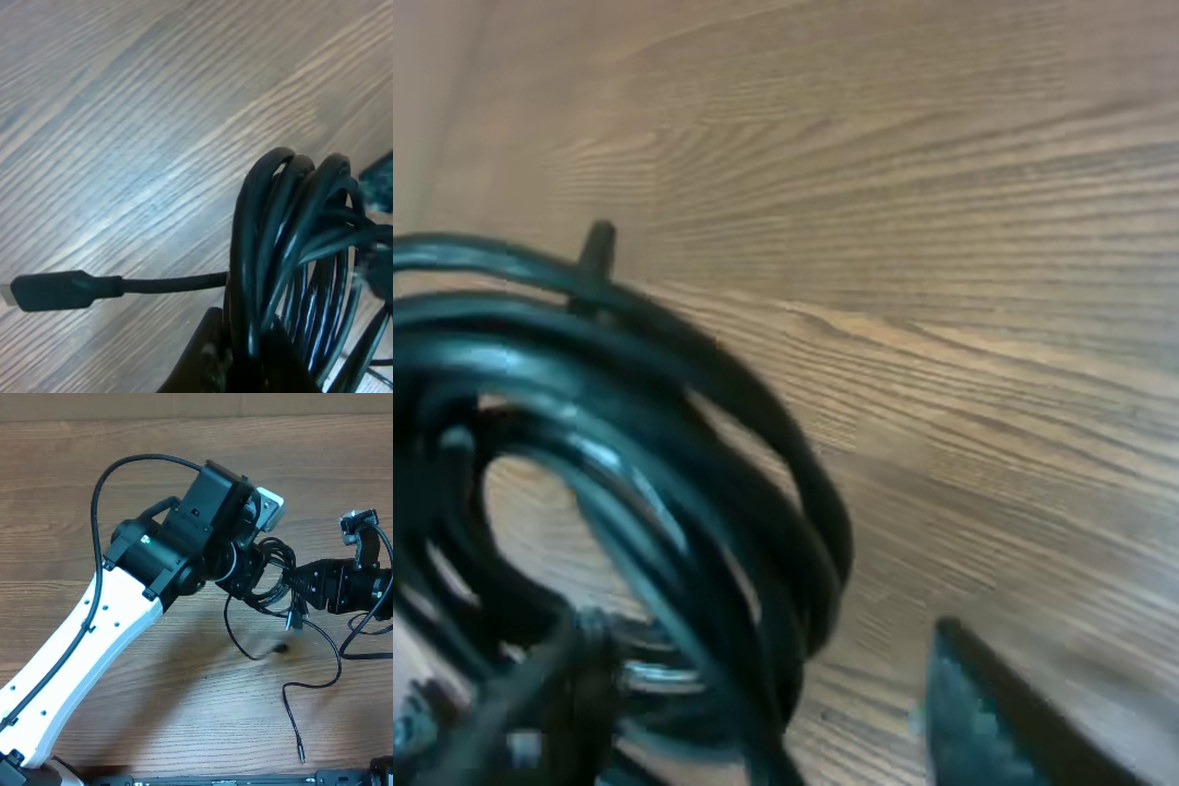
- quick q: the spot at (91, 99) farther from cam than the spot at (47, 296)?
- Yes
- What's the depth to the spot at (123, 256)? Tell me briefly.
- The camera sees the spot at (123, 256) at a depth of 13.3 in.
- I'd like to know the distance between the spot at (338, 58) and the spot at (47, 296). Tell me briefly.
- Measured in 3D, the distance from the spot at (338, 58) to the spot at (47, 296) is 14.9 in.
